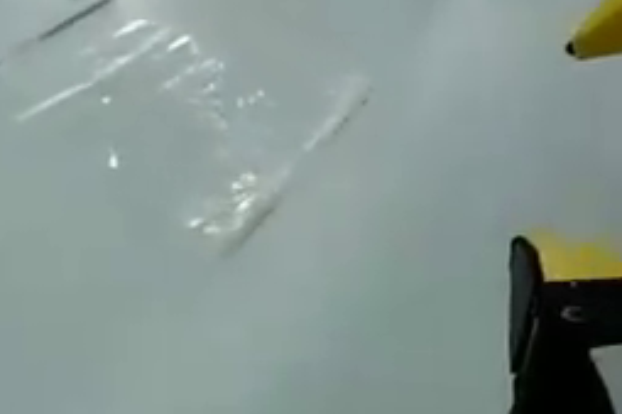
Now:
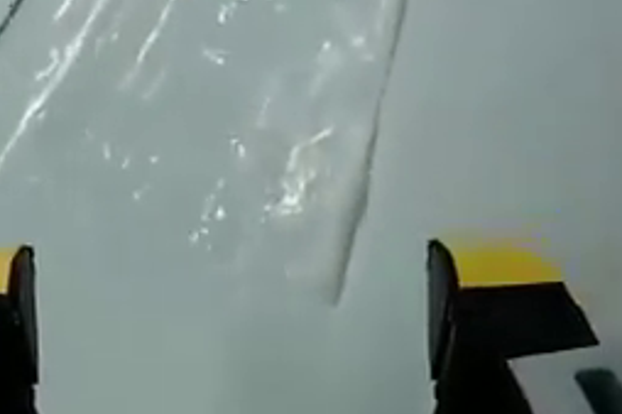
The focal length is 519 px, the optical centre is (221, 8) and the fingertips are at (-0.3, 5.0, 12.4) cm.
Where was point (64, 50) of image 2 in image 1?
[109, 61]
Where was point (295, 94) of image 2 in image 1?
[250, 145]
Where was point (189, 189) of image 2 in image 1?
[158, 174]
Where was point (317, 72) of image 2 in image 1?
[269, 138]
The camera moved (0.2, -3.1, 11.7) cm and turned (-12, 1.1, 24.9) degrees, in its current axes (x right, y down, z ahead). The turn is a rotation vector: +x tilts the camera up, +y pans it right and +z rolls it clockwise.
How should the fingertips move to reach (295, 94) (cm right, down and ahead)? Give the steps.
In image 1: (250, 145)
Lens distortion: small
With the camera's turn undone = (250, 145) rotated by (12, -1.1, -24.9) degrees = (270, 15)
Disparity in y = 15 - 94 = -79 px
Pixels from centre = 15 - 8 = 7 px
Depth = (focal length * move down - pixels from centre * move ahead) / disparity = (519 * (-3.1) - 7 * 11.7) / (-79) = (-1608.9 - 81.9) / (-79) = -1690.8 / (-79) = 21.4 cm
Right of the camera = (x - centre x) * depth / focal length = (295 - 221) * 21.4 / 519 = 3.1 cm
Down from the camera = (y - centre y) * depth / focal length = (94 - 8) * 21.4 / 519 = 3.5 cm
Offset = (right, down, depth) - fingertips = (3.1, 3.5, 21.4) - (-0.3, 5.0, 12.4) = (3.4, -1.5, 9.0) cm
Between the fingers? no
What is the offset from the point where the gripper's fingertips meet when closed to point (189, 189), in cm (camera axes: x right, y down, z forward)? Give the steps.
In image 1: (158, 174)
Lens distortion: small
With the camera's turn undone = (158, 174) rotated by (12, -1.1, -24.9) degrees = (201, 76)
Disparity in y = 76 - 189 = -113 px
Pixels from centre = 76 - 8 = 68 px
Depth = (focal length * move down - pixels from centre * move ahead) / disparity = (519 * (-3.1) - 68 * 11.7) / (-113) = (-1608.9 - 795.6) / (-113) = -2404.5 / (-113) = 21.3 cm
Right of the camera ≈ -1.4 cm
Down from the camera ≈ 7.8 cm
Offset = (right, down, depth) - fingertips = (-1.4, 7.8, 21.3) - (-0.3, 5.0, 12.4) = (-1.1, 2.8, 8.9) cm
Between the fingers? no
